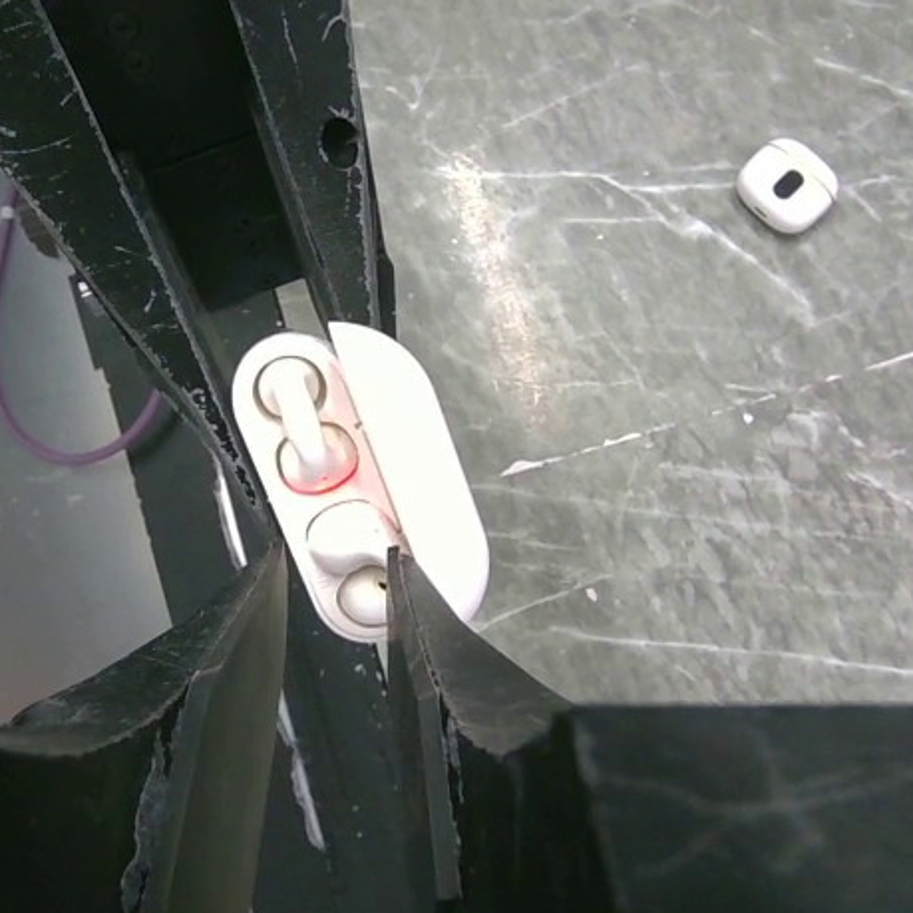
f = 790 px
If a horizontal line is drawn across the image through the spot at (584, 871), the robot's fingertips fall above it.
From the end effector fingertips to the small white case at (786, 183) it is 44.4 centimetres.
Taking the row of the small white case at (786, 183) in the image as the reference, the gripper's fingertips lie below it.
